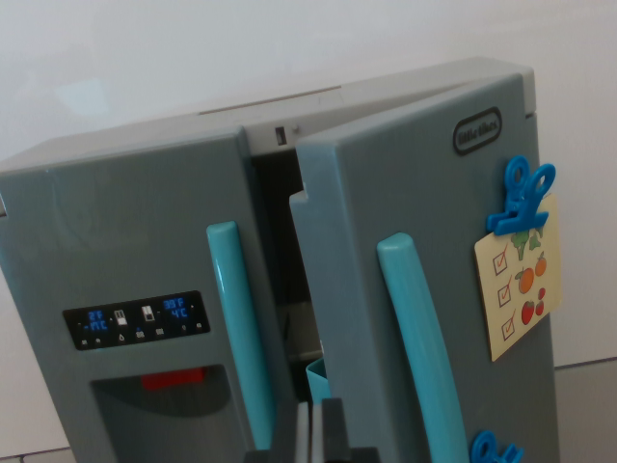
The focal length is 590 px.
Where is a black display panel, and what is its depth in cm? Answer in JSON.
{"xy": [136, 321], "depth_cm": 36.1}
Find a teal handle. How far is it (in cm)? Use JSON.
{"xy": [241, 329], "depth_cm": 34.4}
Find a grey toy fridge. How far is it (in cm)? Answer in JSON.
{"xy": [115, 222], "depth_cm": 34.6}
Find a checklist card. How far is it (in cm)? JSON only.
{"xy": [518, 280], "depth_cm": 34.3}
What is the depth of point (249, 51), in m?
0.567
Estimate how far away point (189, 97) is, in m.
0.579
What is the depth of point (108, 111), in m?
0.585
